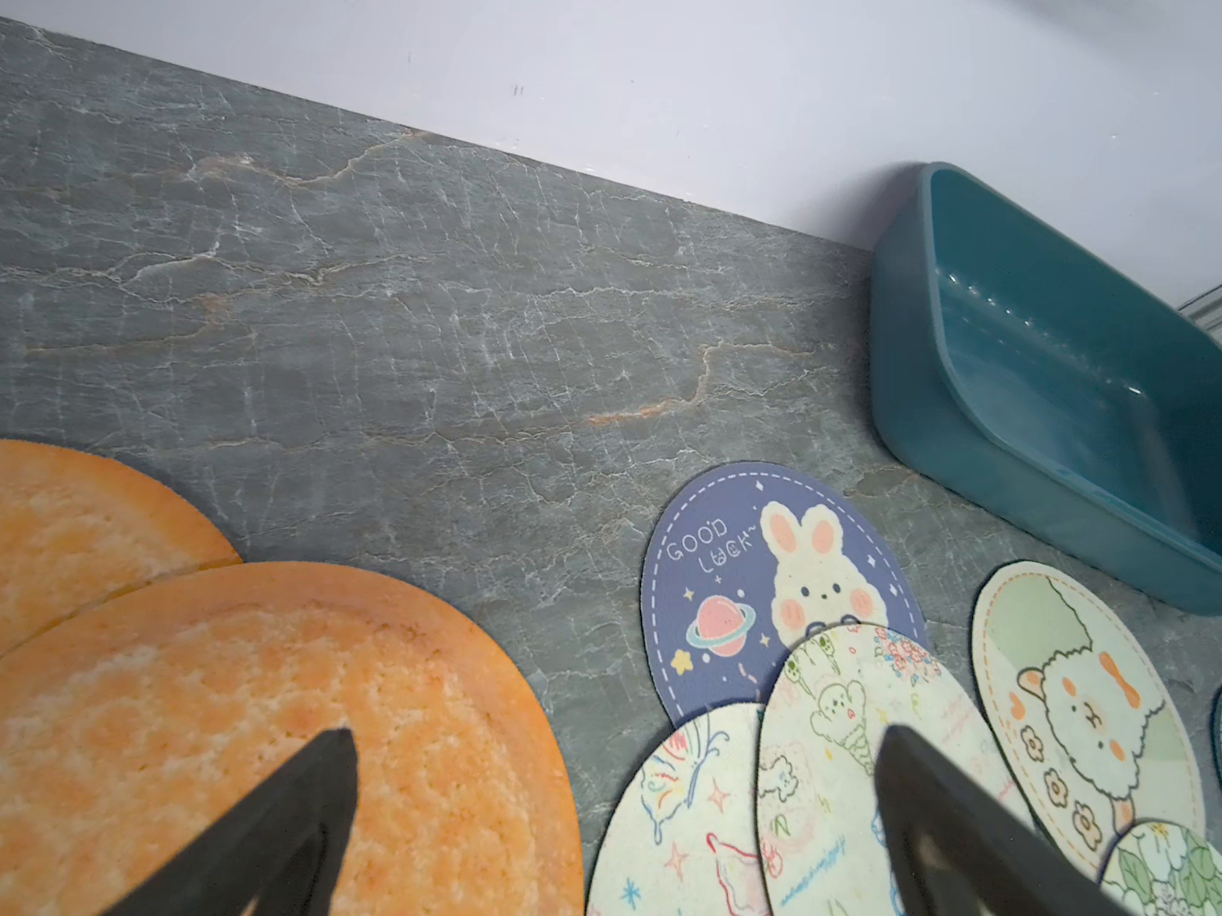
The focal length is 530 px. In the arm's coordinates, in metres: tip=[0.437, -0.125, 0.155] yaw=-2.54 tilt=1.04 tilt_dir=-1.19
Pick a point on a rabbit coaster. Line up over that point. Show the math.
Rabbit coaster: at (765, 564)
Spot straight below the gripper: (483, 777)
Gap right in the image ≈ 0.143 m
Gap up in the image ≈ 0.096 m
Image right, in the arm's axes = (cos(yaw), sin(yaw)) = (cos(-2.54), sin(-2.54)) = (-0.824, -0.566)
Image up, in the arm's axes = (-sin(yaw), cos(yaw)) = (0.566, -0.824)
Move = gap right * image right + gap up * image up = 0.143 * (-0.824, -0.566) + 0.096 * (0.566, -0.824) = (-0.063, -0.160) m
Goal = tip + move = (0.437, -0.125) + (-0.063, -0.160) = (0.374, -0.285) m
Length of the move = sqrt((-0.063)^2 + (-0.160)^2) = 0.172 m
Already lined up (within 0.02 m)? 0.172 >= 0.02, so no
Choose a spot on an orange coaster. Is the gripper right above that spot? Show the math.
Orange coaster: at (115, 733)
Spot straight below the gripper: (483, 777)
Gap right in the image ≈ -0.120 m
Gap up in the image ≈ 0.011 m
Image right, in the arm's axes = (cos(yaw), sin(yaw)) = (cos(-2.54), sin(-2.54)) = (-0.824, -0.566)
Image up, in the arm's axes = (-sin(yaw), cos(yaw)) = (0.566, -0.824)
Move = gap right * image right + gap up * image up = -0.120 * (-0.824, -0.566) + 0.011 * (0.566, -0.824) = (0.105, 0.059) m
Goal = tip + move = (0.437, -0.125) + (0.105, 0.059) = (0.542, -0.066) m
Length of the move = sqrt(0.105^2 + 0.059^2) = 0.120 m
Lined up (within 0.02 m)? 0.120 >= 0.02, so no
